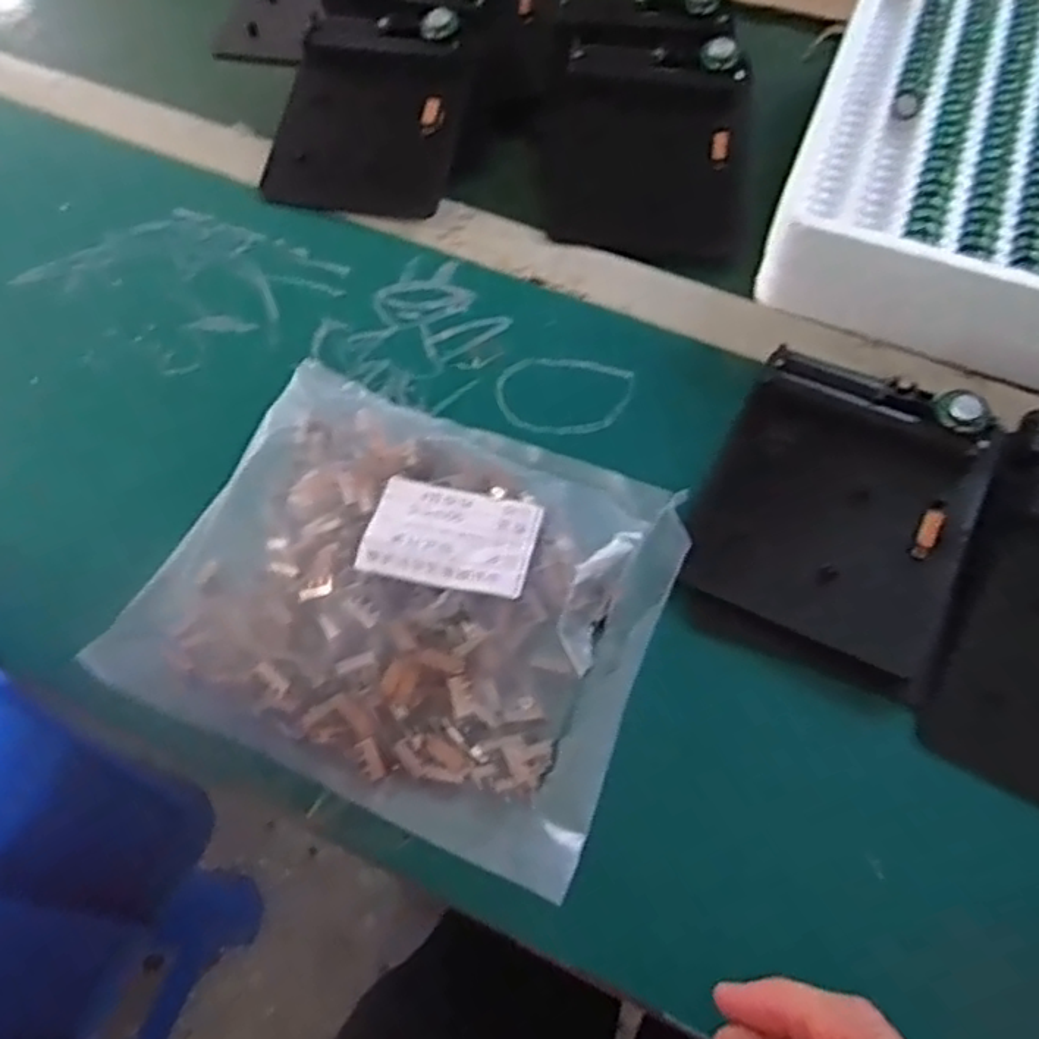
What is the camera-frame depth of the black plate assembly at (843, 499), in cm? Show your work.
Opposite edges: (715, 459), (961, 566)
Actual span across the line of sight ≈ 11.8 cm
Span in the image = √((961 - 715)² + (566 - 459)²) = 268 px
Focal length ≈ 850 px
Distance from the camera = focal length · actual span / span in the image = 850 · 11.8 / 268 = 37.4 cm
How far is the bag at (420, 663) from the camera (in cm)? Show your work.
Opposite edges: (89, 642), (576, 875)
Actual span across the line of sight ≈ 22.8 cm
Span in the image = √((576 - 89)² + (875 - 642)²) = 540 px
Distance from the camera = focal length · actual span / span in the image = 850 · 22.8 / 540 = 35.9 cm
